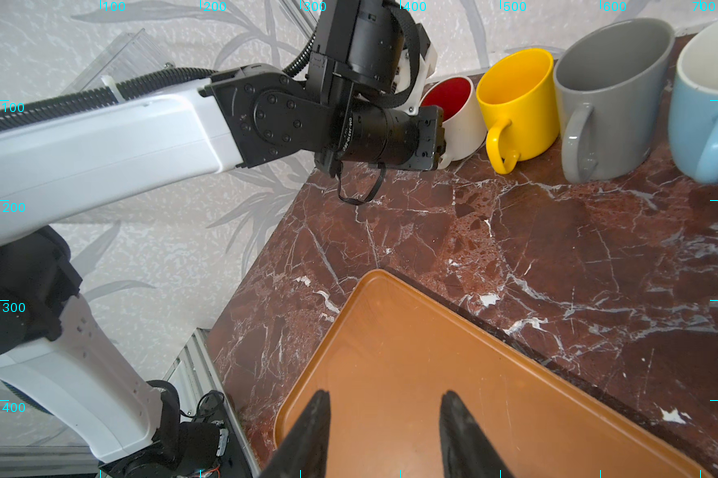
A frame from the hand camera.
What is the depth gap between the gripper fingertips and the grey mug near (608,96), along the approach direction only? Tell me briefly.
Around 19.1 cm forward.
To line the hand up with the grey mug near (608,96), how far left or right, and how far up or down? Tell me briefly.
Shift 19.3 cm right and 8.9 cm up.
